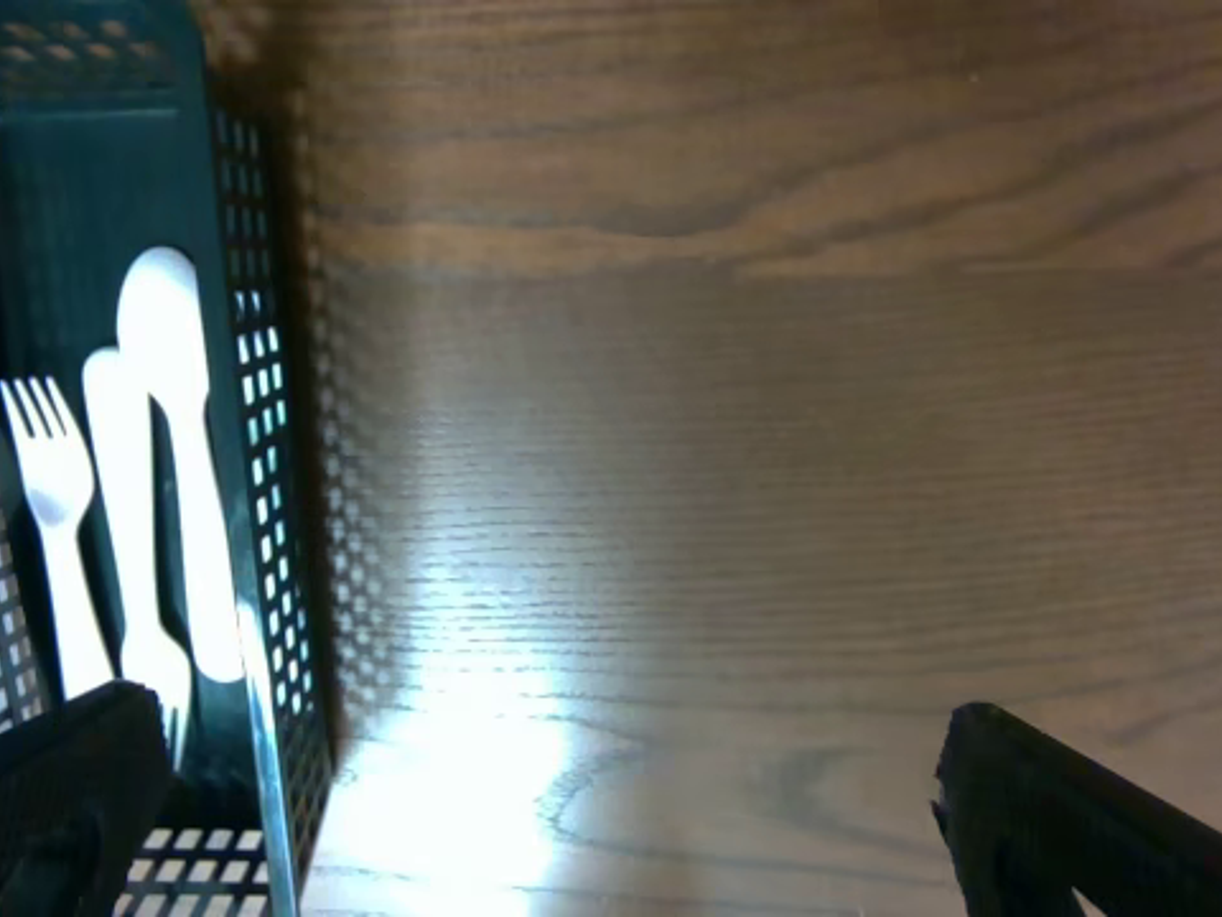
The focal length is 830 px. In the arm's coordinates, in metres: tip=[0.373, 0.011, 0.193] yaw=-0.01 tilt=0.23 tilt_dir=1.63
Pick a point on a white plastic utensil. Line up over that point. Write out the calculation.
White plastic utensil: at (159, 306)
Spot straight below the gripper: (558, 441)
Offset right in the image ≈ -0.136 m
Offset up in the image ≈ 0.048 m
Image right, in the arm's axes = (cos(yaw), sin(yaw)) = (cos(-0.01), sin(-0.01)) = (1.000, -0.010)
Image up, in the arm's axes = (-sin(yaw), cos(yaw)) = (0.010, 1.000)
Move = offset right * image right + offset up * image up = -0.136 * (1.000, -0.010) + 0.048 * (0.010, 1.000) = (-0.136, 0.049) m
Goal = tip + move = (0.373, 0.011) + (-0.136, 0.049) = (0.237, 0.060) m
Distance to move = sqrt((-0.136)^2 + 0.049^2) = 0.145 m
Lined up before the move (within 0.02 m)? 0.145 >= 0.02, so no
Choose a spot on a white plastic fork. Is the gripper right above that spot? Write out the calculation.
White plastic fork: at (52, 454)
Spot straight below the gripper: (558, 441)
Offset right in the image ≈ -0.181 m
Offset up in the image ≈ -0.004 m
Image right, in the arm's axes = (cos(yaw), sin(yaw)) = (cos(-0.01), sin(-0.01)) = (1.000, -0.010)
Image up, in the arm's axes = (-sin(yaw), cos(yaw)) = (0.010, 1.000)
Move = offset right * image right + offset up * image up = -0.181 * (1.000, -0.010) + (-0.004) * (0.010, 1.000) = (-0.181, -0.002) m
Goal = tip + move = (0.373, 0.011) + (-0.181, -0.002) = (0.192, 0.009) m
Distance to move = sqrt((-0.181)^2 + (-0.002)^2) = 0.181 m
Lined up (within 0.02 m)? 0.181 >= 0.02, so no
